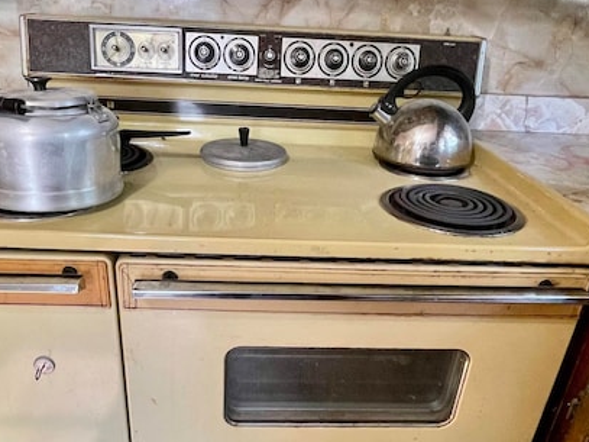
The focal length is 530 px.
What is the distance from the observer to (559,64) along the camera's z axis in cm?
144

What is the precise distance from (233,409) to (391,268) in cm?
40

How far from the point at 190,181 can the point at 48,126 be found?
12.1 inches

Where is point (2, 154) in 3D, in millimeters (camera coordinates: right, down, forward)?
(-433, -98, 769)

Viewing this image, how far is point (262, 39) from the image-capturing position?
4.01 ft

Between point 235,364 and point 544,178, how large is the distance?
0.73 m

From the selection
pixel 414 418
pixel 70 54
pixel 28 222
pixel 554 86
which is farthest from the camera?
pixel 554 86

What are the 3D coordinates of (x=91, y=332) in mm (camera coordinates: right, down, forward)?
(-329, 181, 835)

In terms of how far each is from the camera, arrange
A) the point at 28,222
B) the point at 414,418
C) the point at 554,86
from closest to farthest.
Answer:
the point at 28,222, the point at 414,418, the point at 554,86

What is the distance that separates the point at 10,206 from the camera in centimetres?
80

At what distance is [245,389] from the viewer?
38.8 inches

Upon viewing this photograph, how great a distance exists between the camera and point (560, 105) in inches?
57.6

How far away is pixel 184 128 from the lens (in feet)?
4.17

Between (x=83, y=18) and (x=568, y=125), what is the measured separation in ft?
4.16

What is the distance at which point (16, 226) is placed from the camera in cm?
78

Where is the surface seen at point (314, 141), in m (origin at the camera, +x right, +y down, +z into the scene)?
(0.05, -0.20, 1.32)

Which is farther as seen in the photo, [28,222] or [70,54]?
[70,54]

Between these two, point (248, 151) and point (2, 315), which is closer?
point (2, 315)

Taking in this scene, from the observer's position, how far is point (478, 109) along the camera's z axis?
56.8 inches

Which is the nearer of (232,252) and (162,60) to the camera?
(232,252)

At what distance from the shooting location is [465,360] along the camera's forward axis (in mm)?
929

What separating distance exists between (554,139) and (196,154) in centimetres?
93

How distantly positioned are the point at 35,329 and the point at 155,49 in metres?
0.68
